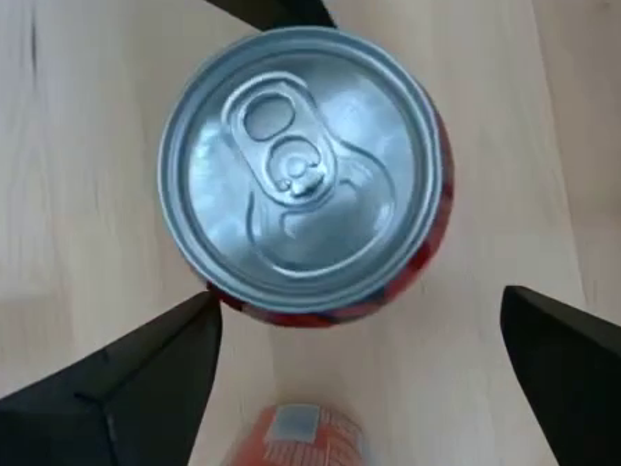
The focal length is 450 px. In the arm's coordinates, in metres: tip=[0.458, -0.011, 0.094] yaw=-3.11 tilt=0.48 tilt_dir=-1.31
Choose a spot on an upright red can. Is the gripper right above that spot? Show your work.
Upright red can: pixel (301, 174)
Spot straight below the gripper: (359, 315)
Error right in the picture ≈ -0.010 m
Error up in the picture ≈ 0.027 m
Picture right, in the arm's axes = (cos(yaw), sin(yaw)) = (cos(-3.11), sin(-3.11)) = (-1.000, -0.032)
Picture up, in the arm's axes = (-sin(yaw), cos(yaw)) = (0.032, -1.000)
Move = error right × picture right + error up × picture up = -0.010 × (-1.000, -0.032) + 0.027 × (0.032, -1.000) = (0.011, -0.027) m
Goal = tip + move = (0.458, -0.011) + (0.011, -0.027) = (0.469, -0.038) m
Length of the move = √(0.011² + (-0.027)²) = 0.029 m
Lined up (within 0.02 m)? 0.029 ≥ 0.02, so no
